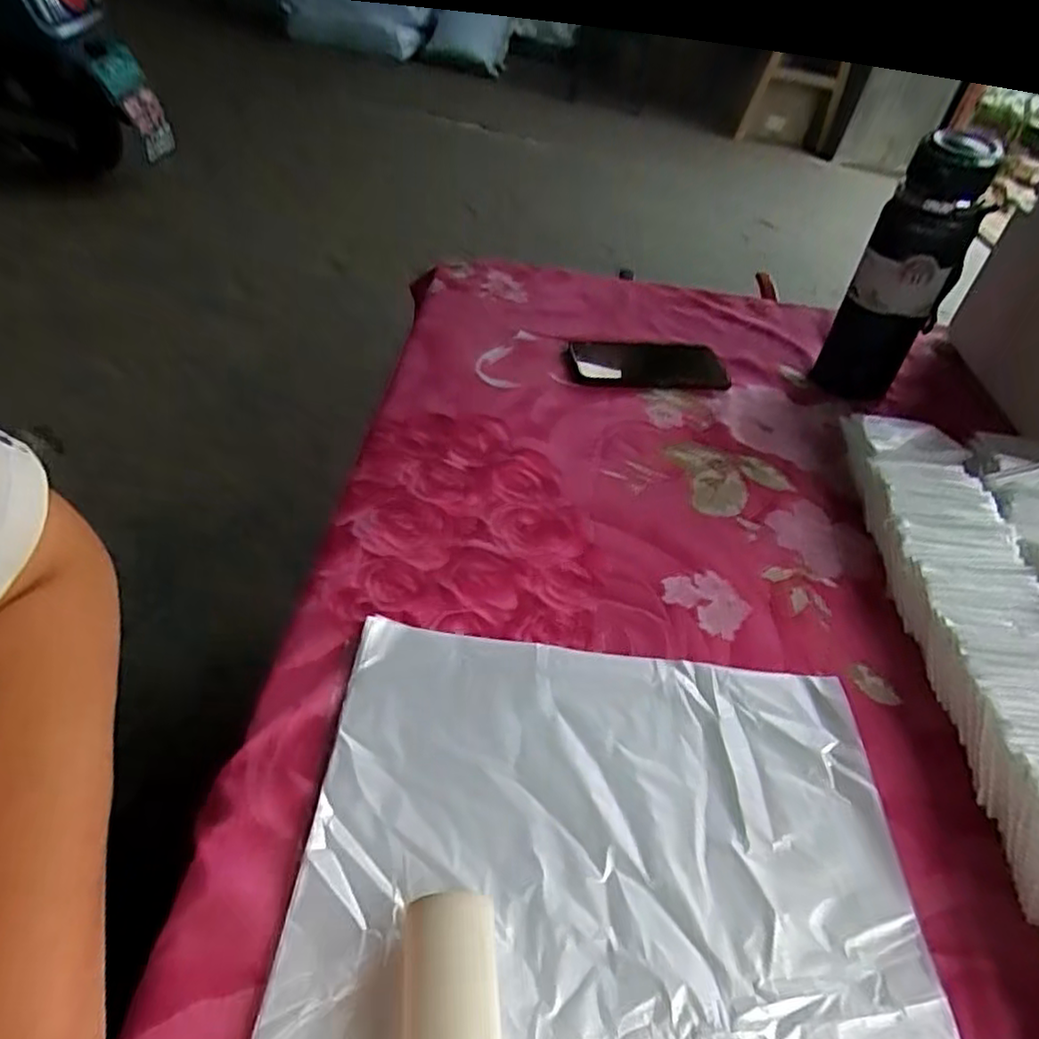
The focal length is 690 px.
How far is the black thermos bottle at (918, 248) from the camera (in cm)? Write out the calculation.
Edges: (983, 133), (840, 398)
Real size: about 28.0 cm
Size in pixels = sqrt((983 - 840)^2 + (398 - 133)^2) = 301 px
Depth = focal length * real size / size in pixels = 690 * 28.0 / 301 = 64.2 cm
